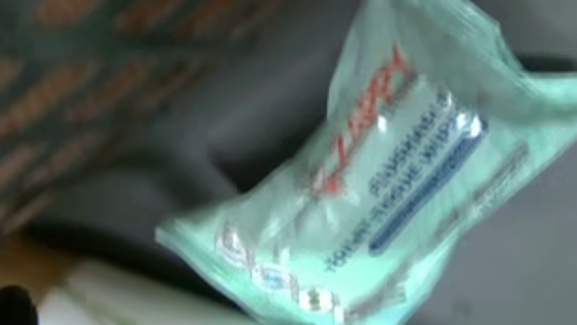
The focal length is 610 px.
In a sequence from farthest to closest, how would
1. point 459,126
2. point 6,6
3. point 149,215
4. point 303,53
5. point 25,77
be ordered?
point 149,215 → point 303,53 → point 459,126 → point 25,77 → point 6,6

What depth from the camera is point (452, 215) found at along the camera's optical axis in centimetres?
17.0

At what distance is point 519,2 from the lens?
0.184 meters

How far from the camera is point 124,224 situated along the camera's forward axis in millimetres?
233

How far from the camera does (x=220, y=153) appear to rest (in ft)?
0.712

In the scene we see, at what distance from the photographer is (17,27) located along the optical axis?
9.8 cm

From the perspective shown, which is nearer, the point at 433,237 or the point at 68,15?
the point at 68,15

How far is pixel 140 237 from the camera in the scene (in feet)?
0.767

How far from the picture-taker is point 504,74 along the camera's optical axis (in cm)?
17.1

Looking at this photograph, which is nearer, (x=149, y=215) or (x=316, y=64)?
(x=316, y=64)

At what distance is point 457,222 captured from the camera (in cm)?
17.3

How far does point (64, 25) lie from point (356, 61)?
0.081 meters

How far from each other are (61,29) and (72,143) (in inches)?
2.78

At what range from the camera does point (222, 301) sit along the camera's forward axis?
224 millimetres

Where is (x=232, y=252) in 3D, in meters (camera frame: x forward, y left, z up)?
(0.188, 0.017, -0.027)

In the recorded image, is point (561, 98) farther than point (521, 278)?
No

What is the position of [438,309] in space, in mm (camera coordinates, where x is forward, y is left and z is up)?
(218, -53, -52)

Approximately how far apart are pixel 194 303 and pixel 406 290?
0.241ft

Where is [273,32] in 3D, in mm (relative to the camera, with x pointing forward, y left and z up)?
(194, 5, 42)

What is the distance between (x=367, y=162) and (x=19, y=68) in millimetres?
88

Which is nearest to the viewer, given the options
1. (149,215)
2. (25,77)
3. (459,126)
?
(25,77)

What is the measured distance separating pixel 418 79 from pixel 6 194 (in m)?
0.118

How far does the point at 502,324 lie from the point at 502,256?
0.082 feet
